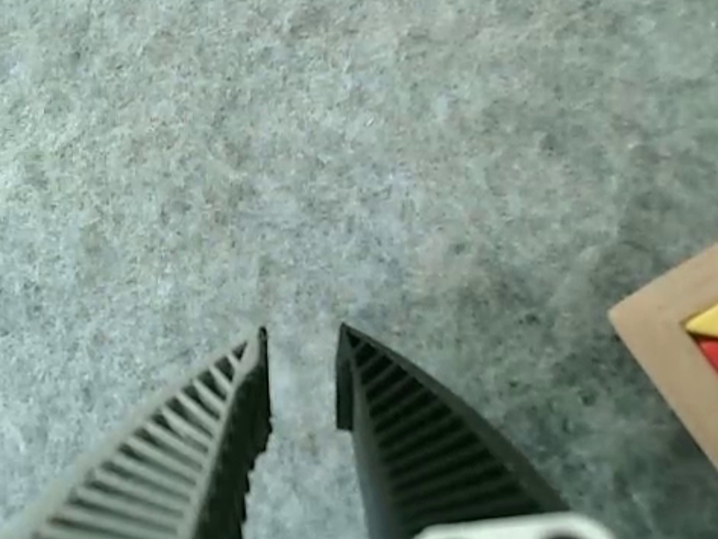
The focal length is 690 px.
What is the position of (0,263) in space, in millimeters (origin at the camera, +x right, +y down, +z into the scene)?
(-97, -2, 183)

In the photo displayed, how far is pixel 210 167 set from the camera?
6.84 inches

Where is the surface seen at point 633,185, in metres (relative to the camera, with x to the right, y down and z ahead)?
(0.059, -0.018, 0.150)

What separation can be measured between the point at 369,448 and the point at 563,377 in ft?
0.202

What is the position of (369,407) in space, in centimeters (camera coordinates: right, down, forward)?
(0.2, 2.1, 10.9)

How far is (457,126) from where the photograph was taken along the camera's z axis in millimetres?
160

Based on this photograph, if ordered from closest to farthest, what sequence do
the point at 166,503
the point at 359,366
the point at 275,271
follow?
the point at 166,503 → the point at 359,366 → the point at 275,271

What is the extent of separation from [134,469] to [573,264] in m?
0.100

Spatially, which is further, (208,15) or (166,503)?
(208,15)

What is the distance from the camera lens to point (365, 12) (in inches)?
6.67

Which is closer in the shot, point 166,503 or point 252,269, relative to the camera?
point 166,503

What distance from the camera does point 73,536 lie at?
8.2cm

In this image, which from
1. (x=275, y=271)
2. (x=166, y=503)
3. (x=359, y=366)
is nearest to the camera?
(x=166, y=503)

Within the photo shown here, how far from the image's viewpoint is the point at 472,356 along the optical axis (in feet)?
0.501

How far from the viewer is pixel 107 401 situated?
17.2 cm

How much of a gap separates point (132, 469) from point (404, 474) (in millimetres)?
36

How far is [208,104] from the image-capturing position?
0.176 m

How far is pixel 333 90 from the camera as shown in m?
0.169

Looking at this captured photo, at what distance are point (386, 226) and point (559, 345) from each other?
1.81 inches

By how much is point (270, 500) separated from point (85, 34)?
0.438ft

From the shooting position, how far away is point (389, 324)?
158mm

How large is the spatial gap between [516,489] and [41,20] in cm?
17.9
